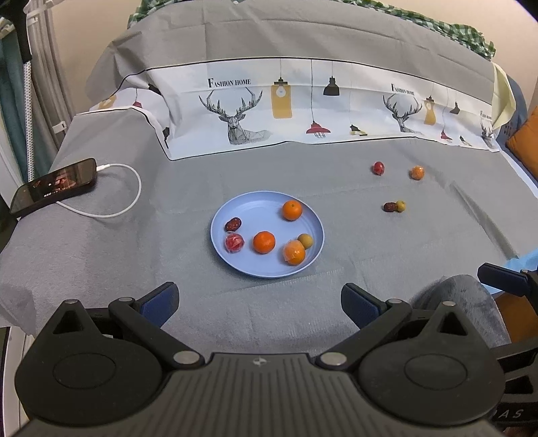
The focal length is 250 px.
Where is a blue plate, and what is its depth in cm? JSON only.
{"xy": [258, 210], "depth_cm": 48.8}
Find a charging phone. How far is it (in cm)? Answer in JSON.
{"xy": [75, 179], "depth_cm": 28.9}
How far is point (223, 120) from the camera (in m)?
0.687
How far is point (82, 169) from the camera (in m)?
0.306
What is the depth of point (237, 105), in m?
0.688
